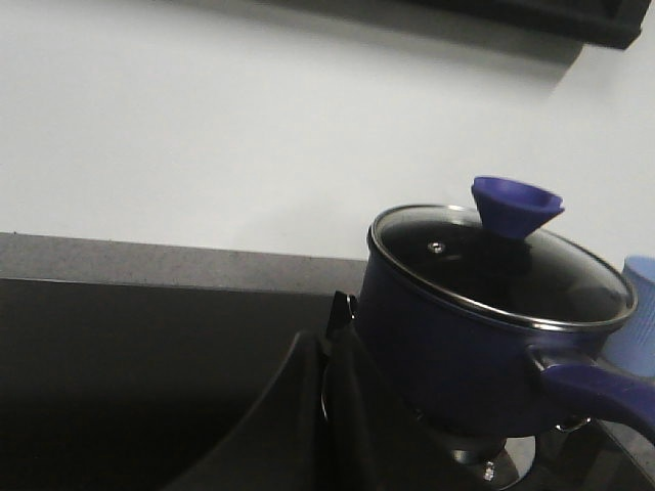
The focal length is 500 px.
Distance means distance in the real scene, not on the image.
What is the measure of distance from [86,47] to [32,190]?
0.160 metres

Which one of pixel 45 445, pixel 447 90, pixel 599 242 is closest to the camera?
pixel 45 445

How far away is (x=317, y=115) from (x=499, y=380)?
1.141 ft

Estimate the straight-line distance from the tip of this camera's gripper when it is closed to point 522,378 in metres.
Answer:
0.201

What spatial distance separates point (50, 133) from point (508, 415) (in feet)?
1.557

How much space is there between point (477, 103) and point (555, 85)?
9.5cm

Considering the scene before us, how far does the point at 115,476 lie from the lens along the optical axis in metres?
0.309

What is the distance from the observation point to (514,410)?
0.291 metres

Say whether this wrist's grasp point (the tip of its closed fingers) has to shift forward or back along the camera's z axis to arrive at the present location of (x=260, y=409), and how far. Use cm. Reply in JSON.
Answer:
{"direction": "back", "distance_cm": 3.7}

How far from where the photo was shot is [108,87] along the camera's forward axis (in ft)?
1.617

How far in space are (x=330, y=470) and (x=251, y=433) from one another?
35mm

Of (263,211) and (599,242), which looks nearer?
(263,211)

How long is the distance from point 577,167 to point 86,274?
0.576 meters

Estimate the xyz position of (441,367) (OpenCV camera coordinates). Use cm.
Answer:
(6.6, 8.3, 29.6)

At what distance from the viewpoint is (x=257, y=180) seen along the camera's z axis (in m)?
0.563

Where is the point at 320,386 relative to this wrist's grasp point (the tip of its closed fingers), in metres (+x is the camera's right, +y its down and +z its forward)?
(-0.001, -0.004, -0.025)

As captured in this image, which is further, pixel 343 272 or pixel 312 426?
pixel 343 272

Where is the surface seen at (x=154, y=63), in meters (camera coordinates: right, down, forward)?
(-0.168, -0.156, 0.491)

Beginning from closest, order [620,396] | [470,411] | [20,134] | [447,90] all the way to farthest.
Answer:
[620,396] < [470,411] < [20,134] < [447,90]

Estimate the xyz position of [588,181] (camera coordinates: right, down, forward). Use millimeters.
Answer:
(330, -55, 644)

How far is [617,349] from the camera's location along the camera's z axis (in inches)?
20.32

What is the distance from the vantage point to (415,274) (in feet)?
0.964

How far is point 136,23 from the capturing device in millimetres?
475

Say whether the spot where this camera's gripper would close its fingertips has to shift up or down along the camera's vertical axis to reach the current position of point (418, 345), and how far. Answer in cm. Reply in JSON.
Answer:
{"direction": "down", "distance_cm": 3.9}

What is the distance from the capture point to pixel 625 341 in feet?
1.664

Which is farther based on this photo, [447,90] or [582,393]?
[447,90]

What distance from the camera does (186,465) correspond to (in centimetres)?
32.4
